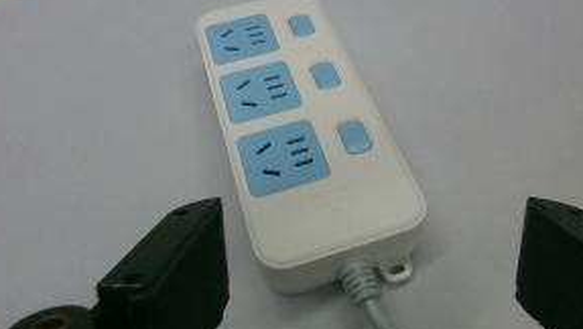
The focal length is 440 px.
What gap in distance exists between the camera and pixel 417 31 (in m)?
0.279

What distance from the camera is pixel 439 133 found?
0.746 feet

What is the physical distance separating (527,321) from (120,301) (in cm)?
16.0

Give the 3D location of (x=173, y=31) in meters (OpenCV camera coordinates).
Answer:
(-0.075, -0.085, 0.301)

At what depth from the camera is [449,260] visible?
0.605 ft

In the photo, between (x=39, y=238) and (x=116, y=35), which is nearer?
(x=39, y=238)

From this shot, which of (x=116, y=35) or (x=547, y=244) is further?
(x=116, y=35)

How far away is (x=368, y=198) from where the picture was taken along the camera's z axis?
0.174 m

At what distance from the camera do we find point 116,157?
240 millimetres

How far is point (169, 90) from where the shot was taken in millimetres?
267

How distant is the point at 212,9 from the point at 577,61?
0.235 m

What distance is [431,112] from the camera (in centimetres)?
23.6

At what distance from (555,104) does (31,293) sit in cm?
27.4

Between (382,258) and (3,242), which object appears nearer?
(382,258)

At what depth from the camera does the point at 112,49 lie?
11.61 inches

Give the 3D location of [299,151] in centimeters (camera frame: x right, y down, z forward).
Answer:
(0.4, -0.5, 19.3)

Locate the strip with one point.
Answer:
(305, 143)
